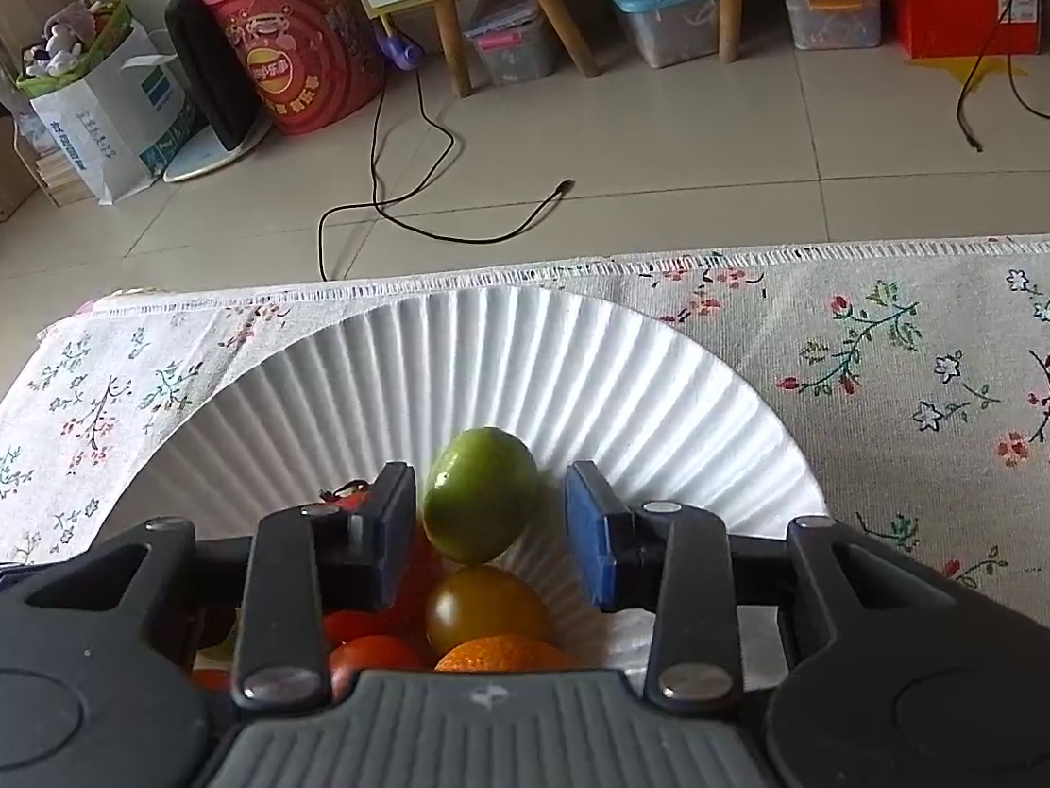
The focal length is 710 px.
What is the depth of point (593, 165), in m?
0.885
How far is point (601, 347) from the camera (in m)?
0.177
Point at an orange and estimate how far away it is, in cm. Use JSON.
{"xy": [510, 651], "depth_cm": 12.2}
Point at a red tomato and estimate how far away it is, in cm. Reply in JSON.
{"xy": [379, 651], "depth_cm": 14.1}
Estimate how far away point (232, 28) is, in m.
1.126
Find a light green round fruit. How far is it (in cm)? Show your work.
Position in the image: (483, 476)
Opposite edges: (441, 553), (517, 438)
Apparent size = sqrt((517 - 441)^2 + (553 - 438)^2) = 138 px
Actual size: about 3.3 cm
Depth = focal length * actual size / apparent size = 710 * 3.3 / 138 = 17.0 cm
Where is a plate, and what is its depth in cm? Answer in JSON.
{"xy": [578, 374], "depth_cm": 18.1}
